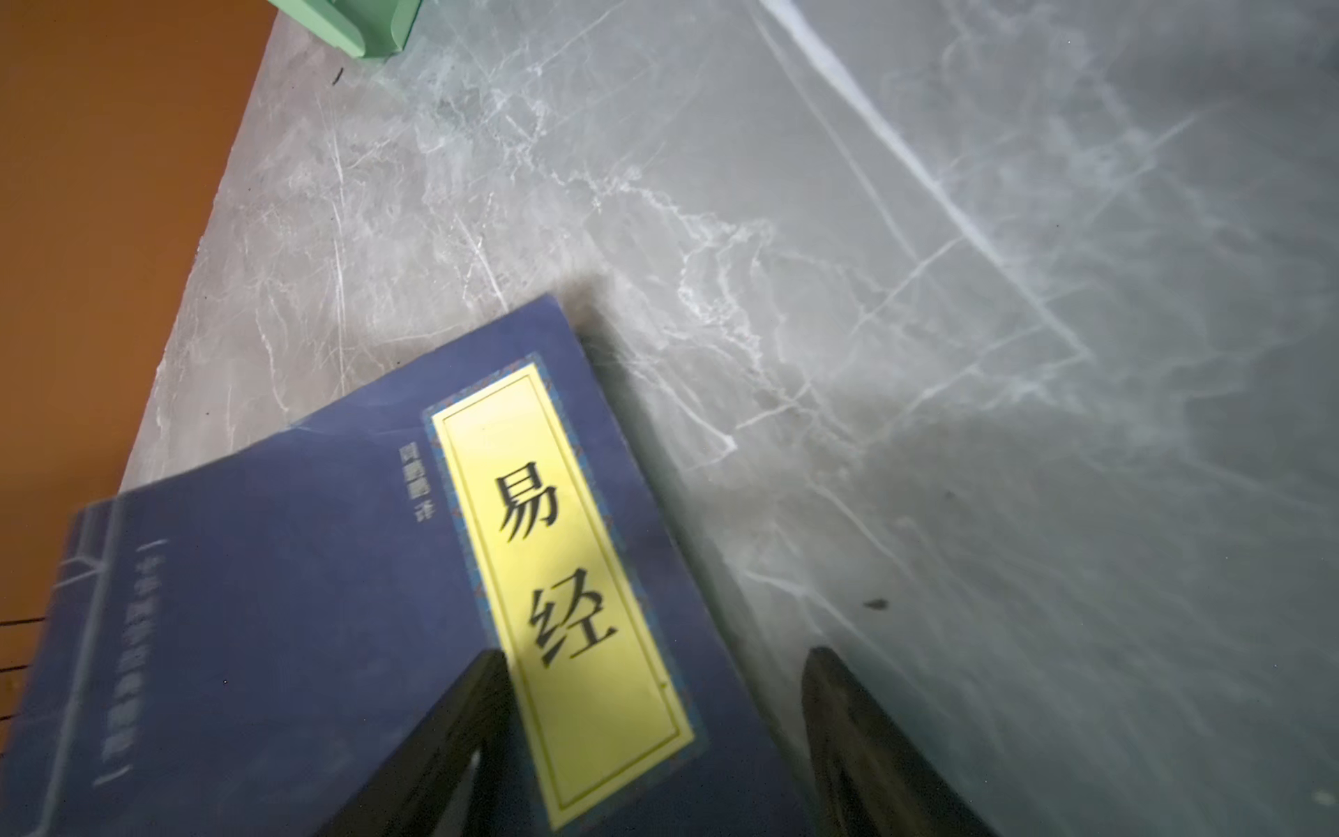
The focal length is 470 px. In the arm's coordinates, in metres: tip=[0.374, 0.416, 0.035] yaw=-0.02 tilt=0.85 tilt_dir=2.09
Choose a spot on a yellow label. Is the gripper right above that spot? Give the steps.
Yellow label: at (565, 580)
Spot straight below the gripper: (649, 673)
Offset right in the picture ≈ -0.020 m
Offset up in the picture ≈ 0.017 m
Picture right, in the arm's axes = (cos(yaw), sin(yaw)) = (cos(-0.02), sin(-0.02)) = (1.000, -0.020)
Picture up, in the arm's axes = (-sin(yaw), cos(yaw)) = (0.020, 1.000)
Move = offset right × picture right + offset up × picture up = -0.020 × (1.000, -0.020) + 0.017 × (0.020, 1.000) = (-0.020, 0.017) m
Target = tip + move = (0.374, 0.416) + (-0.020, 0.017) = (0.354, 0.433) m
Distance to move = √((-0.020)² + 0.017²) = 0.026 m
Lined up (within 0.02 m)? 0.026 ≥ 0.02, so no
